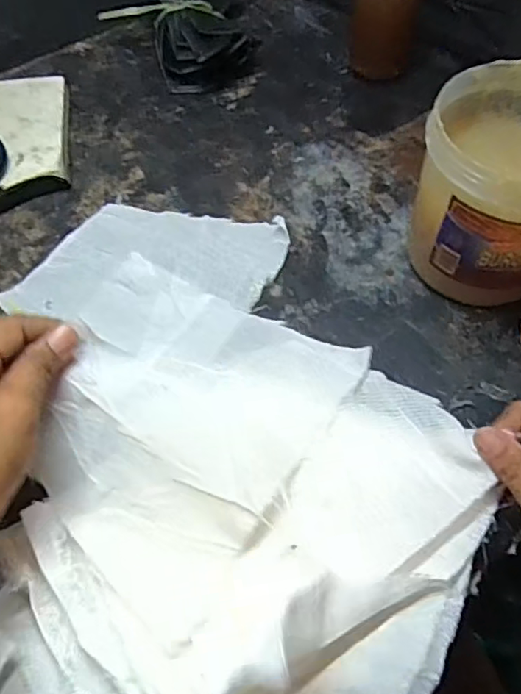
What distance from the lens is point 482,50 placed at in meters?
0.57

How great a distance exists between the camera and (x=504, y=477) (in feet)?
1.05

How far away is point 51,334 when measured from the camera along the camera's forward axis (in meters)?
0.32

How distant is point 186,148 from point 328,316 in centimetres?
21.8

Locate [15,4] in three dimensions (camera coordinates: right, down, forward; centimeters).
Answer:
(-23.9, -33.6, 56.9)

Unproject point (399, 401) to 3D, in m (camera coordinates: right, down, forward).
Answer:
(0.088, 0.034, 0.363)

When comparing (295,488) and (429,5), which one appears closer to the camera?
(295,488)

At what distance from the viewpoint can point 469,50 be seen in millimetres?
569

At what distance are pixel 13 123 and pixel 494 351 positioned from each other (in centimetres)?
44.3

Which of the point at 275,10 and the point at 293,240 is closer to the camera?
the point at 293,240

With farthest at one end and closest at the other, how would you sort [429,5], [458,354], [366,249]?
[429,5]
[366,249]
[458,354]

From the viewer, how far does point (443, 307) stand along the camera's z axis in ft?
1.42

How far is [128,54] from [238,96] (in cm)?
13.5

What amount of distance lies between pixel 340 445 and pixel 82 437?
0.487ft

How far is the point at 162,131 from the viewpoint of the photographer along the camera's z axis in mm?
539

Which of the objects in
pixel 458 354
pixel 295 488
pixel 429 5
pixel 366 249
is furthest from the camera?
pixel 429 5

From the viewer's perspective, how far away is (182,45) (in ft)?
1.79

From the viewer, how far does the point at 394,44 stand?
532 mm

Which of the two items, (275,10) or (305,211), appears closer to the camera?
(305,211)

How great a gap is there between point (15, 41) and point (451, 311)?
1.668ft

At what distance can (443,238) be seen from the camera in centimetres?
39.3

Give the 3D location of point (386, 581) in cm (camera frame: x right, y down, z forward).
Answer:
(6.6, 12.3, 30.7)

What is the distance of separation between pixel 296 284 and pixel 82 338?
180mm
